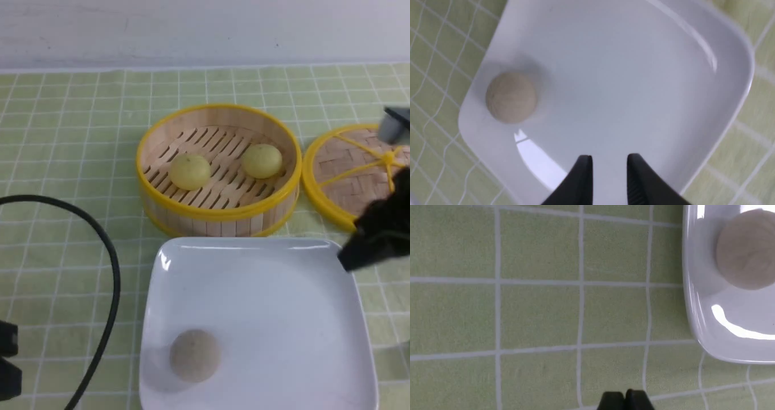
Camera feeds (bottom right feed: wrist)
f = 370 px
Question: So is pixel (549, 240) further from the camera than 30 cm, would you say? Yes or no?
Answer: No.

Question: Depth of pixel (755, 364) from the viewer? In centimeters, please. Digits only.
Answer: 28.9

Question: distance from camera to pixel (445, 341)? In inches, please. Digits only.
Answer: 7.8

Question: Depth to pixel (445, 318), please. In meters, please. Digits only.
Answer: 0.198

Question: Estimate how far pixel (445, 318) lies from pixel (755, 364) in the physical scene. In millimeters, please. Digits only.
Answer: 227

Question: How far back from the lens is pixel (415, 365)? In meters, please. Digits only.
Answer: 0.194

